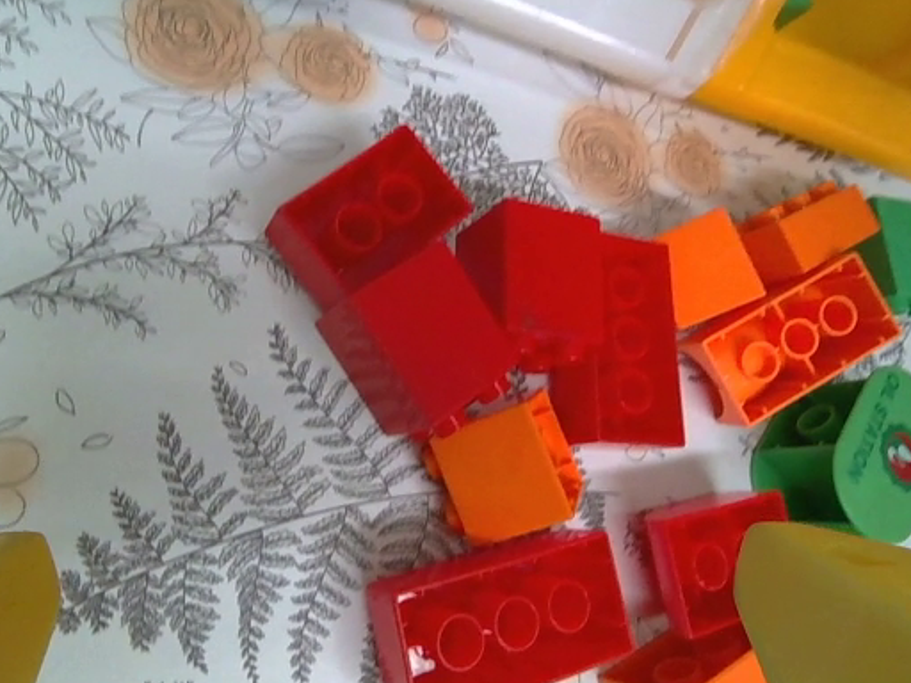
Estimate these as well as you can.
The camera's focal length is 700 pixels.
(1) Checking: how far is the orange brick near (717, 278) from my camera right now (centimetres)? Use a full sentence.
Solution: Relative to the camera, the orange brick near (717, 278) sits at a depth of 22.1 cm.
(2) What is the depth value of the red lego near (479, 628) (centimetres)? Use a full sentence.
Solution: The red lego near (479, 628) sits 16.7 cm from the camera.
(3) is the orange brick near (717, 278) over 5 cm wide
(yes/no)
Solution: no
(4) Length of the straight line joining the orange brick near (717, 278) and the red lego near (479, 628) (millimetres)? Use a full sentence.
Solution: The orange brick near (717, 278) and the red lego near (479, 628) are 133 mm apart.
